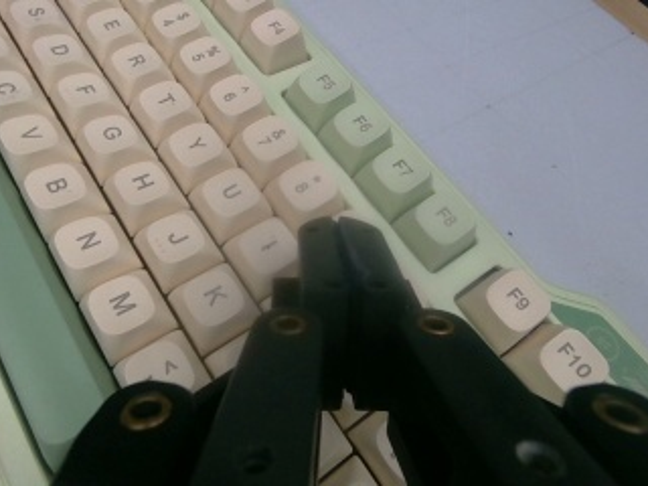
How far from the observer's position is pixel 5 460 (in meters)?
0.086

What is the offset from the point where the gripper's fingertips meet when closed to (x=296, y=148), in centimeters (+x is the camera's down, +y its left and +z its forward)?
(-3.4, 1.0, 1.4)

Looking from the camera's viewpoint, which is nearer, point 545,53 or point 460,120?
point 460,120

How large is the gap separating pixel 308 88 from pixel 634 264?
0.504ft

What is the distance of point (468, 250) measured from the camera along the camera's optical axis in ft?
0.429

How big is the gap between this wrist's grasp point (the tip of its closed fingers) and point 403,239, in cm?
2.6

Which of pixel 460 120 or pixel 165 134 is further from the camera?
pixel 460 120

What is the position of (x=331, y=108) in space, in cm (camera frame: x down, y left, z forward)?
(-4.2, -0.2, 13.7)

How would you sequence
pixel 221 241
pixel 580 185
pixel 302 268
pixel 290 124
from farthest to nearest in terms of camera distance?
pixel 580 185
pixel 290 124
pixel 221 241
pixel 302 268

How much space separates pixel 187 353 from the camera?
3.92 inches

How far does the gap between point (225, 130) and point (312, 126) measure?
0.090 ft

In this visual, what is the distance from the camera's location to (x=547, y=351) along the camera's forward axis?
112 millimetres

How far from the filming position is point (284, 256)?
0.373ft

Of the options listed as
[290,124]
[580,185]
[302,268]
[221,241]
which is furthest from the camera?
[580,185]

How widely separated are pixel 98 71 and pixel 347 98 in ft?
0.256

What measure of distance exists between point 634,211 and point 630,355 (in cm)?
10.7

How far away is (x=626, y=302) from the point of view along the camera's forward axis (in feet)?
0.582

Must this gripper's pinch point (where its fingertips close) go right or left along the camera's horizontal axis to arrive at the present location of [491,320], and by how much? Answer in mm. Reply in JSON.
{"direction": "right", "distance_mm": 41}

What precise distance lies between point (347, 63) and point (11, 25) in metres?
0.133

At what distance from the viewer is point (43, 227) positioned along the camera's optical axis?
4.15 inches

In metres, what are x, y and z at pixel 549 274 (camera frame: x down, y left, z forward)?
(0.012, -0.087, 0.175)

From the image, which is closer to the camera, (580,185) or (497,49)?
(580,185)

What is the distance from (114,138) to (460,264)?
104 millimetres

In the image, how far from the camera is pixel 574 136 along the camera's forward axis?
22.1 centimetres

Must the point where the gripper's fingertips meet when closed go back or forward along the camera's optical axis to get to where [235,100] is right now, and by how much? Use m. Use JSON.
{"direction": "forward", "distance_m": 0.019}

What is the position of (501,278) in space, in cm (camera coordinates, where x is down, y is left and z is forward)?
(0.9, -4.6, 11.8)

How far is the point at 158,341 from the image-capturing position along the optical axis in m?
0.097
